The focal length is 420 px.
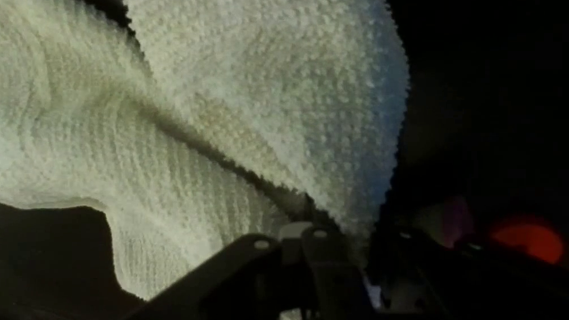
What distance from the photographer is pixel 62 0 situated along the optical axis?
7.40 inches

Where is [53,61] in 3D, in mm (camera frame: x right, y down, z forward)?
(-112, -48, 196)

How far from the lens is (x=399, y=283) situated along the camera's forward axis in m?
0.124

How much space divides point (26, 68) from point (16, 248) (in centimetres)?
20.8

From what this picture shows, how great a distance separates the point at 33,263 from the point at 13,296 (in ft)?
0.240

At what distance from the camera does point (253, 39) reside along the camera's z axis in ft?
0.466

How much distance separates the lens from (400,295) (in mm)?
123

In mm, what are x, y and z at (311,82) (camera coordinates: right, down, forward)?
(9, -25, 137)

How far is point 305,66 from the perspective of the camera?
137 mm

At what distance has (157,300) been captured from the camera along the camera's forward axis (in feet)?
0.309

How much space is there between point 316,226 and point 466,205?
0.372 feet

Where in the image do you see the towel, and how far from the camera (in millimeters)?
(263, 65), 142 millimeters

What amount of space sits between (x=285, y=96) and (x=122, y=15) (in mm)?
104

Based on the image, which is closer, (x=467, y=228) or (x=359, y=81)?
(x=359, y=81)

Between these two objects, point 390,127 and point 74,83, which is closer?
point 390,127

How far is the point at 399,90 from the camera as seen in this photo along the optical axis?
13.8cm

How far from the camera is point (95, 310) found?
36.8 centimetres

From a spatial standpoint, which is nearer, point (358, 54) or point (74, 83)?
point (358, 54)
